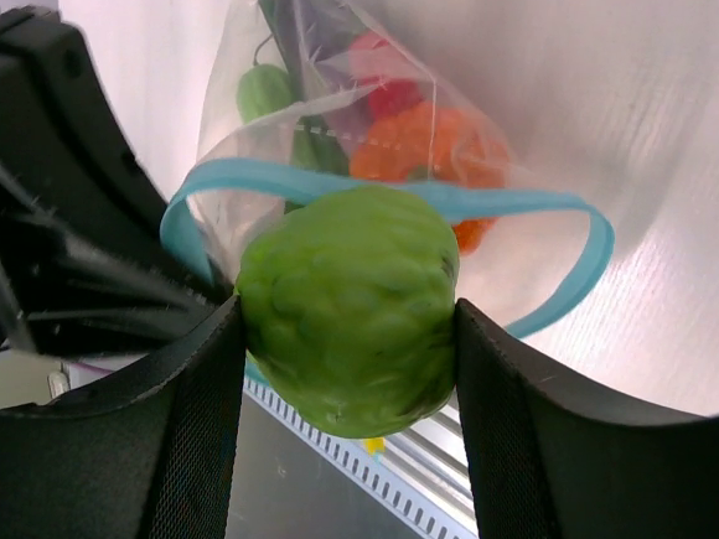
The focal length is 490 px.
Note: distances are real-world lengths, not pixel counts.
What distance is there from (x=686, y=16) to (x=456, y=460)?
11.64 inches

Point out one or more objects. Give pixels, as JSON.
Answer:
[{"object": "zip-top bag", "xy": [322, 66]}]

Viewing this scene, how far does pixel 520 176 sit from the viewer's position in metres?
0.276

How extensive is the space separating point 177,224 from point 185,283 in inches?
0.82

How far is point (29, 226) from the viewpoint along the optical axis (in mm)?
153

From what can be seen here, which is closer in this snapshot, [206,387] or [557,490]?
[557,490]

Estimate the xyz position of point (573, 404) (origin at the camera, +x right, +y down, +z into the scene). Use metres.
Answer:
(0.031, 0.020, 0.071)

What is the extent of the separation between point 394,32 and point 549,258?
172mm

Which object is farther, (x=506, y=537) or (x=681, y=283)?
(x=681, y=283)

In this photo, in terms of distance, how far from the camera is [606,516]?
63 millimetres

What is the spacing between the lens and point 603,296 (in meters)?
0.266

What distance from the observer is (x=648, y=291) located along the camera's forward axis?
251 millimetres

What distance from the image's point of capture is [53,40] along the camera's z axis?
0.135 metres

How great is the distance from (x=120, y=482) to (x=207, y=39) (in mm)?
439

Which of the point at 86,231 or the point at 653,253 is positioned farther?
the point at 653,253

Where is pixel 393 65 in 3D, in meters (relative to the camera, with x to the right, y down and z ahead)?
(0.021, -0.126, 0.296)

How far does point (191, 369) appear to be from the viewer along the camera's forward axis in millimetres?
91

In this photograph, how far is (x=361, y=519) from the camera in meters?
0.431
